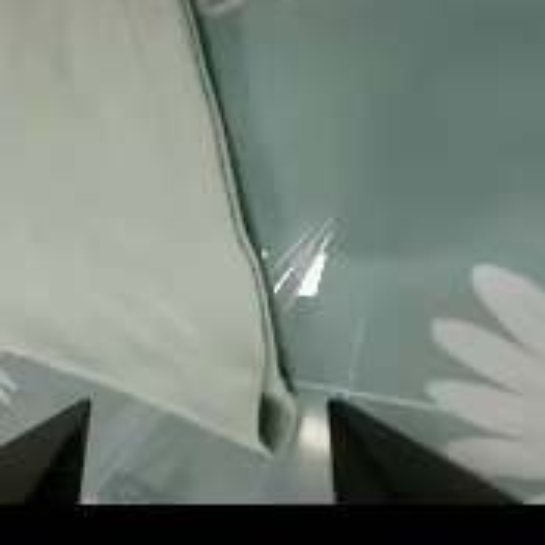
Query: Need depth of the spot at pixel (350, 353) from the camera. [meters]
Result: 0.198 meters
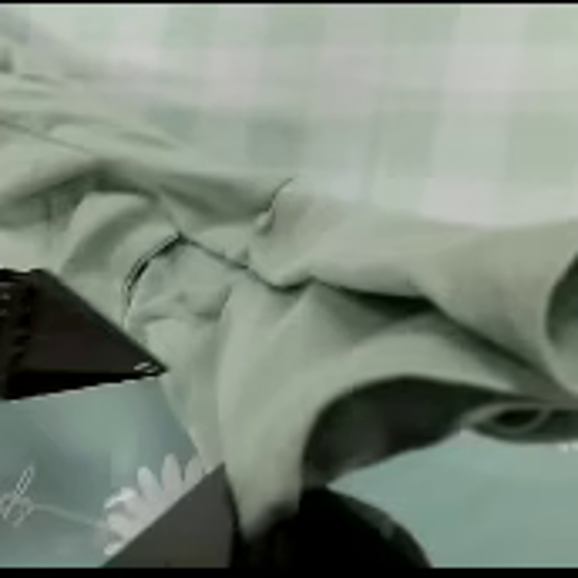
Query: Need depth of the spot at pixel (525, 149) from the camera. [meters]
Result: 0.429 meters
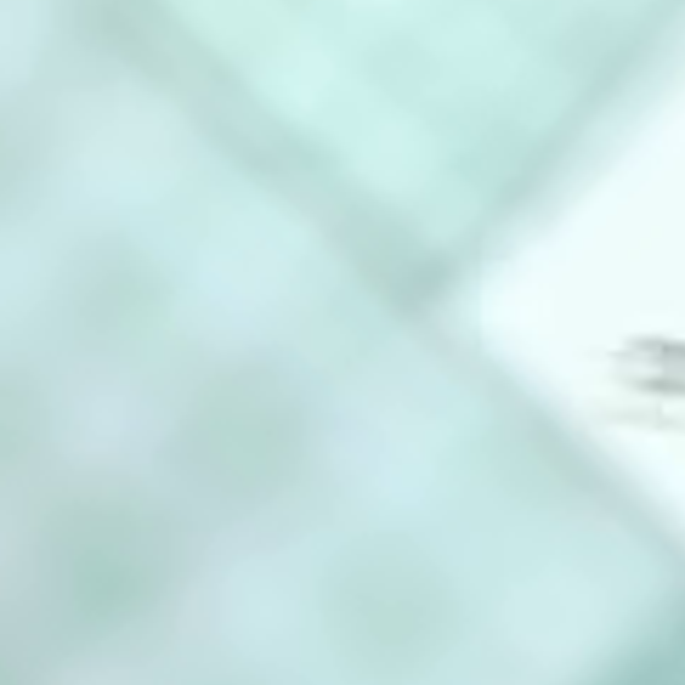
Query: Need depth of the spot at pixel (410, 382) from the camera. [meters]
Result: 0.460 meters
